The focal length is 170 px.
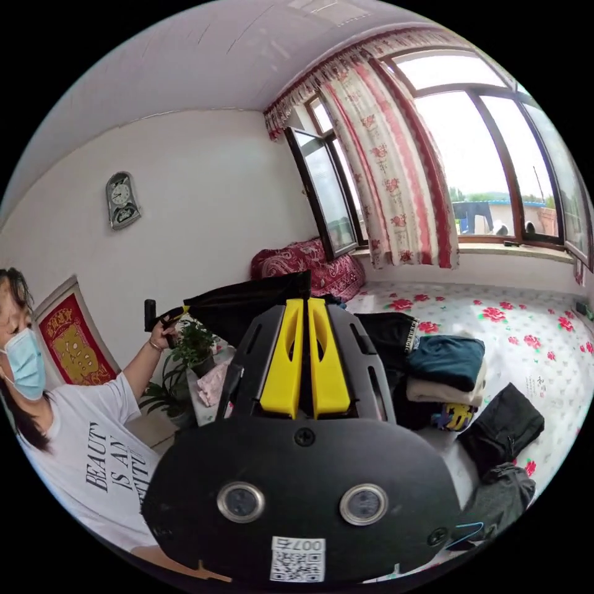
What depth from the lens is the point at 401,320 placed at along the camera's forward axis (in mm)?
652

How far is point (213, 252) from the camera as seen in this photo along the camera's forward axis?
1.518 meters

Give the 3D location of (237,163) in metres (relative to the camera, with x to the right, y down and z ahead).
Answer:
(-0.674, -1.564, 1.498)

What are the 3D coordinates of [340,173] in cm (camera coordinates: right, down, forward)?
(51.4, -157.4, 172.9)

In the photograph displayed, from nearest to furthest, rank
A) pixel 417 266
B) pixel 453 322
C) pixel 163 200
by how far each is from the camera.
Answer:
pixel 453 322 → pixel 163 200 → pixel 417 266

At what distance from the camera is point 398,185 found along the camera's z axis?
3.983 feet

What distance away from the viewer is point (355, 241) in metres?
2.055

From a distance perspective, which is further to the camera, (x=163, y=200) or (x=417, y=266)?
(x=417, y=266)

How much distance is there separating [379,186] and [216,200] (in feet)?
5.261

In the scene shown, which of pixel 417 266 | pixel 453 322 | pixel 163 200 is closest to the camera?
pixel 453 322

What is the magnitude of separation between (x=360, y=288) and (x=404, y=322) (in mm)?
1342

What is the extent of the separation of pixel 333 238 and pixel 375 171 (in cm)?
84.3

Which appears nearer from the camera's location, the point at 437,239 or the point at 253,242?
the point at 437,239

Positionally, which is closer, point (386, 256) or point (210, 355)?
point (210, 355)

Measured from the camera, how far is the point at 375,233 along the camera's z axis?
5.122 ft

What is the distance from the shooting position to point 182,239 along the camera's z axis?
131.5 centimetres

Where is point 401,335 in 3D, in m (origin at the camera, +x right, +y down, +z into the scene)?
(0.403, 0.123, 0.600)

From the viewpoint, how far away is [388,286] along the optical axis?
5.612ft

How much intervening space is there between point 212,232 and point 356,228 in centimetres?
166.9

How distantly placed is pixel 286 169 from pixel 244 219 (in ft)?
3.213

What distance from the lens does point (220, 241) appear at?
1543 mm

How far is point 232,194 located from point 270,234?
1.994 ft

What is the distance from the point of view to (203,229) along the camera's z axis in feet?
4.671
